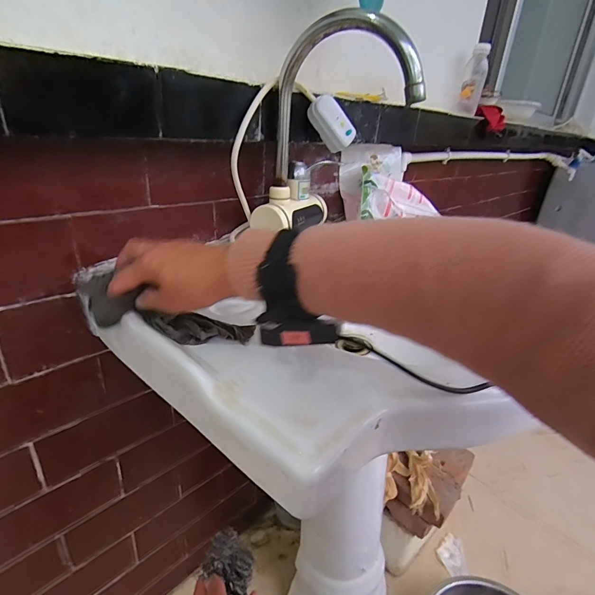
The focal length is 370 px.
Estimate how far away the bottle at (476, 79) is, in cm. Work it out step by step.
Edges: (485, 42), (464, 115)
Actual size ≈ 20.2 cm
Size in pixels = √((485 − 464)² + (115 − 42)²) = 76 px
Distance = focal length × actual size / size in pixels = 370 × 20.2 / 76 = 98.3 cm
